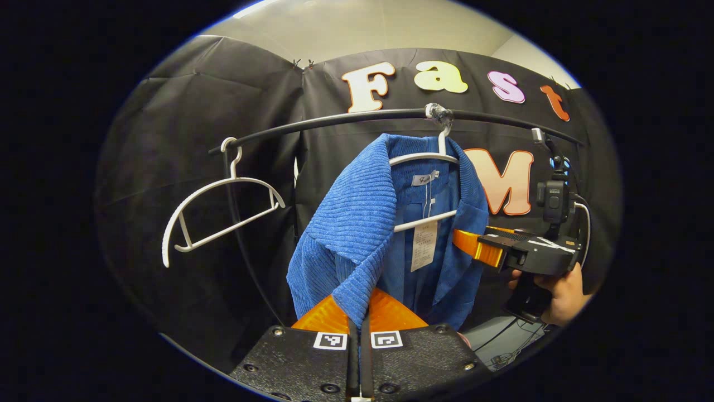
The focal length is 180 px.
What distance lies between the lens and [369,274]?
9.9 cm

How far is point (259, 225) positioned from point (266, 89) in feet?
2.158

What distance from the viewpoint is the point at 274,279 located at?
72.2 cm

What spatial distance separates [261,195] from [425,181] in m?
0.626

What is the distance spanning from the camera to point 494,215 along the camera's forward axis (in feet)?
1.810

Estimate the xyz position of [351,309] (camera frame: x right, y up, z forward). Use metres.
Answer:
(-0.003, -0.069, 0.086)

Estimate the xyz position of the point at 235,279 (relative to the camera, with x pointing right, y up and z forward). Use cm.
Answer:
(-42.4, -30.3, 46.5)

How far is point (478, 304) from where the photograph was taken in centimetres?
55.9

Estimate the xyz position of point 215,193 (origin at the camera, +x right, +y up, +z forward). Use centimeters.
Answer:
(-39.8, 3.2, 38.6)

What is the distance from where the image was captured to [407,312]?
0.288 feet

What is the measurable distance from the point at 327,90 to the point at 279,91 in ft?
0.861

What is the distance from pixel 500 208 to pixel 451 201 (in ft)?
1.698

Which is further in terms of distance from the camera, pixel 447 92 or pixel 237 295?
pixel 447 92

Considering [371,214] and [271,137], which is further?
[271,137]

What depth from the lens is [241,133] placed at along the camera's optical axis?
0.468m

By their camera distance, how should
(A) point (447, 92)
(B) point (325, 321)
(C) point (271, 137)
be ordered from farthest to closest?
(A) point (447, 92), (C) point (271, 137), (B) point (325, 321)

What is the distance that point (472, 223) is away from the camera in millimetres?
235

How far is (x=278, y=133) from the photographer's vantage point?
0.809 ft

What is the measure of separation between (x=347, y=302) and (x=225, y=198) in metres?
0.515

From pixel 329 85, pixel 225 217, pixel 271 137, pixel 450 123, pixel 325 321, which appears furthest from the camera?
pixel 329 85

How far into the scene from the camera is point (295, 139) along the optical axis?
754 millimetres

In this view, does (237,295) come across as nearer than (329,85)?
Yes

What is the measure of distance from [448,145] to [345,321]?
26.8 centimetres
